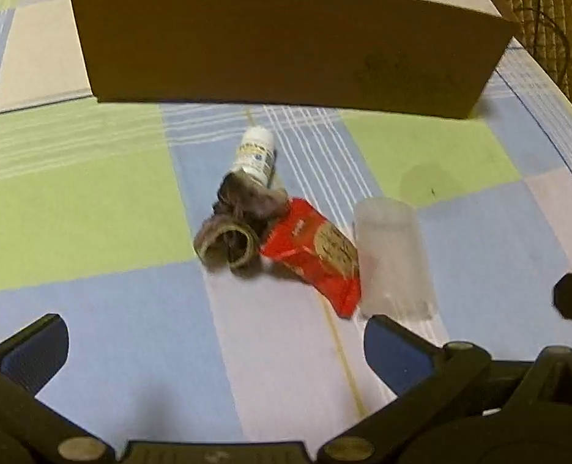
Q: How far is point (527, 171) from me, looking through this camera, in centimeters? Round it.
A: 38 centimeters
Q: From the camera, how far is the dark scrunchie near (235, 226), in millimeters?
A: 253 millimeters
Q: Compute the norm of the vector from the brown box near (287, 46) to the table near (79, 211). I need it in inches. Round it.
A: 8 inches
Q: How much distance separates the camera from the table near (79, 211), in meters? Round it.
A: 0.30 meters
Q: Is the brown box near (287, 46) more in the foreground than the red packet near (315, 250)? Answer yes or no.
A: no
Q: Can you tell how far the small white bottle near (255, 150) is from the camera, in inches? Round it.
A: 12 inches
